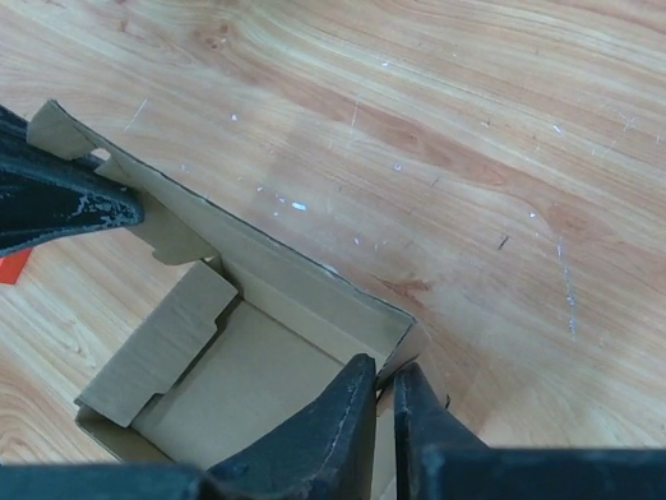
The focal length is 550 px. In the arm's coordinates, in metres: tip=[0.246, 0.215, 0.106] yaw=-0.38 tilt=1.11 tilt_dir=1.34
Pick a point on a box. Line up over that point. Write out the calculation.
Box: pixel (255, 328)
Going straight down, the gripper lands at: (459, 388)
Offset right in the image: about -0.095 m
Offset up in the image: about 0.030 m
Image right, in the arm's axes = (cos(yaw), sin(yaw)) = (cos(-0.38), sin(-0.38)) = (0.929, -0.371)
Image up, in the arm's axes = (-sin(yaw), cos(yaw)) = (0.371, 0.929)
Move = offset right * image right + offset up * image up = -0.095 * (0.929, -0.371) + 0.030 * (0.371, 0.929) = (-0.077, 0.063) m
Goal = tip + move = (0.246, 0.215) + (-0.077, 0.063) = (0.169, 0.278) m
Length of the move = sqrt((-0.077)^2 + 0.063^2) = 0.099 m
Already lined up (within 0.02 m)? 0.099 >= 0.02, so no
